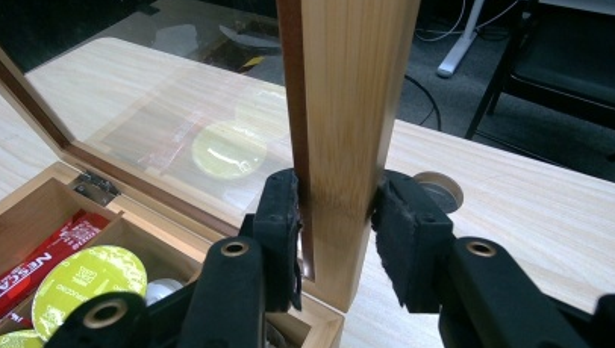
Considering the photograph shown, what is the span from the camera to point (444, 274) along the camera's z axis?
0.072 metres

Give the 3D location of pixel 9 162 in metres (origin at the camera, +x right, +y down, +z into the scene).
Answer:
(-0.310, -0.012, 0.341)

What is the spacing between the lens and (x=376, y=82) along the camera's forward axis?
0.063 meters

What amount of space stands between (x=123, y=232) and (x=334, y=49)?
0.656ft

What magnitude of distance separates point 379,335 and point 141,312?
205 mm

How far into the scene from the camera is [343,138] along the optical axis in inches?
2.96

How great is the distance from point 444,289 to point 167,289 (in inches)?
7.12

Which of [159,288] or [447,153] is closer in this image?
[159,288]

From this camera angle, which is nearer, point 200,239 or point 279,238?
point 279,238

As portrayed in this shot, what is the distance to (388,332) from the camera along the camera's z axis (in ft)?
0.743

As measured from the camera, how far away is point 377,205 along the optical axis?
9.6 cm

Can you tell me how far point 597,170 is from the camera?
116.0 cm

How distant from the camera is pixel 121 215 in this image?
0.204 meters

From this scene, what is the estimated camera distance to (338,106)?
69mm

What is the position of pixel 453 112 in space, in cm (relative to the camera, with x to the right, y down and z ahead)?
(61.2, -25.7, 137.1)

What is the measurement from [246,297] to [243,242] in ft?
0.055

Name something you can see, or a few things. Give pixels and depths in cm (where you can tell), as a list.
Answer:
- capsule (87, 285): 17.5 cm
- red packets (40, 273)
